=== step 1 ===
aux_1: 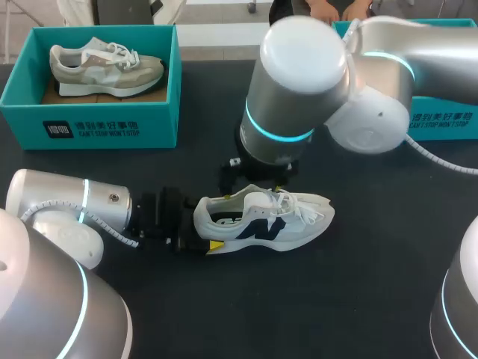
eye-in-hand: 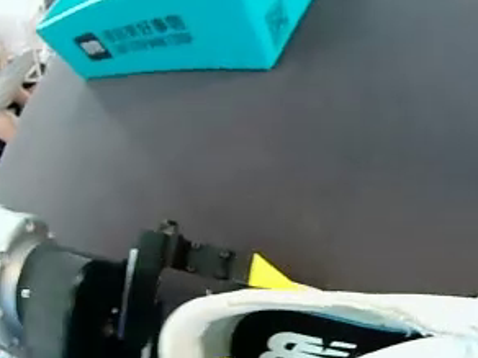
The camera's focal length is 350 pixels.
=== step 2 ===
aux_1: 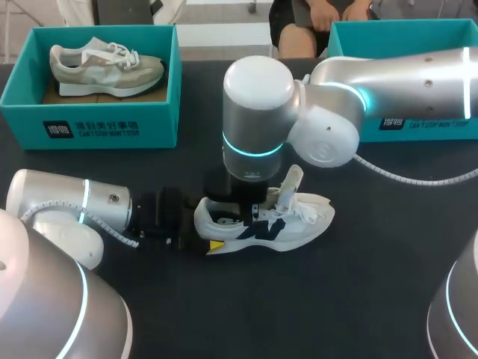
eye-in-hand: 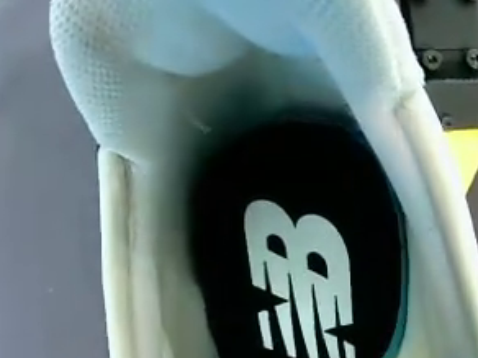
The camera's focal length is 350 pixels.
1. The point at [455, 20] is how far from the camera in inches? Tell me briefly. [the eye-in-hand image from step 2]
I'd say 2.8 inches.
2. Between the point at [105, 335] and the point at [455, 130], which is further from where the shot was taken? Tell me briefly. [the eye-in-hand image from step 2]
That would be the point at [105, 335].
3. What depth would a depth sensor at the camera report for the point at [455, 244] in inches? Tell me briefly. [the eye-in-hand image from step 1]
Maybe 8.4 inches.
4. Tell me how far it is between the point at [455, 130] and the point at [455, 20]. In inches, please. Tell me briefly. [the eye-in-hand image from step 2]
The distance is about 1.2 inches.
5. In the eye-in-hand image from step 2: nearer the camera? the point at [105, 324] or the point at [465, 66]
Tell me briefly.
The closer one is the point at [465, 66].
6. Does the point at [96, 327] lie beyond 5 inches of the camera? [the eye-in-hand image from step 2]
yes
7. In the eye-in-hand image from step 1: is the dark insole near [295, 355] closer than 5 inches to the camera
no
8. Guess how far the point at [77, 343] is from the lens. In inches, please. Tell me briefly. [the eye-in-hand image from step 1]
Estimated at 6.1 inches.
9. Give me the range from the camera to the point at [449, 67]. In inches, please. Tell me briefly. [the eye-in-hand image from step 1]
I'd say 11.0 inches.
